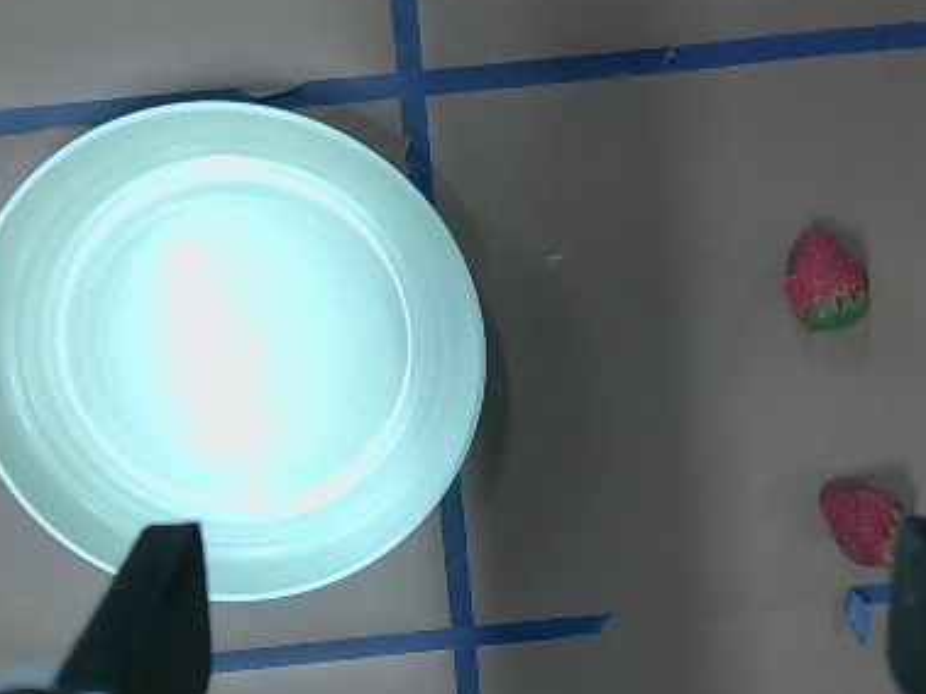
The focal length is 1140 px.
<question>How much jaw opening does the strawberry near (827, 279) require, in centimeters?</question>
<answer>3.1 centimeters</answer>
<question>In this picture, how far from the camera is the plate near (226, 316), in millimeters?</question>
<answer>452 millimeters</answer>
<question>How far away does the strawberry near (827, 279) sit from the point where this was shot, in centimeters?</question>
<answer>44.0 centimeters</answer>
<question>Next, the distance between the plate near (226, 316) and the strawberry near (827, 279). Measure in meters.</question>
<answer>0.235 meters</answer>
